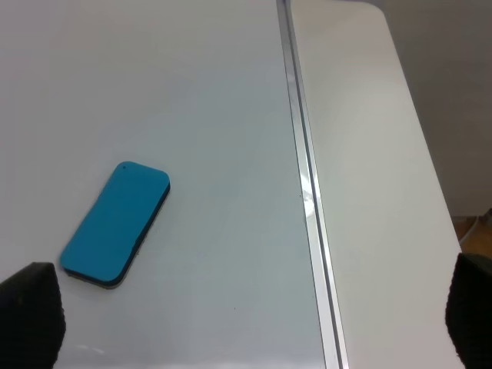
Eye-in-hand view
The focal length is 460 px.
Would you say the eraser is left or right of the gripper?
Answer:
left
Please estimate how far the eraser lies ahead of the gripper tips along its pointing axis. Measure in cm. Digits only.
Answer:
23.9
